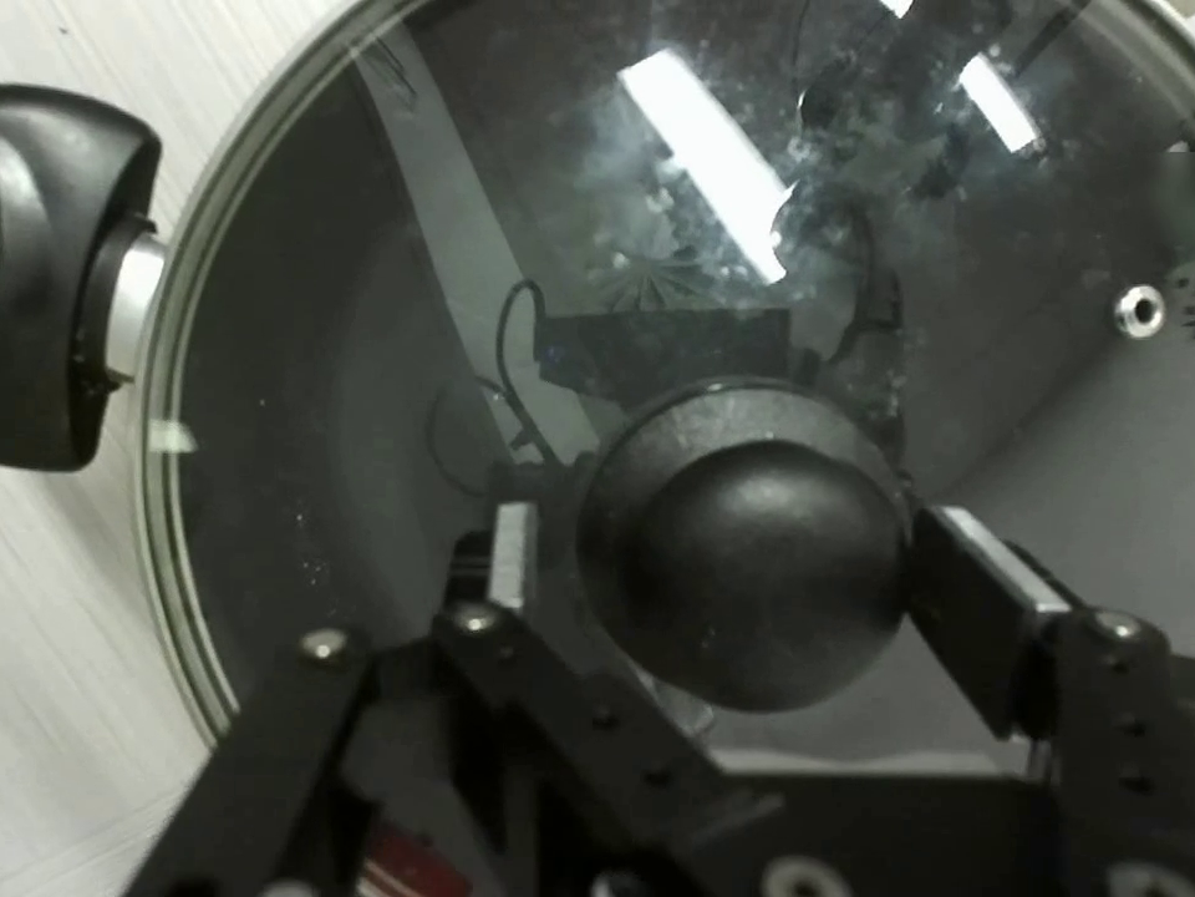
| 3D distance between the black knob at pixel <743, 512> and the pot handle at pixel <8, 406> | 16 centimetres |
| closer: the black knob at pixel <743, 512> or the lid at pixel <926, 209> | the black knob |
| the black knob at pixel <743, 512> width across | 6 centimetres |
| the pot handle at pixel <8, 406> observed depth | 20 centimetres |
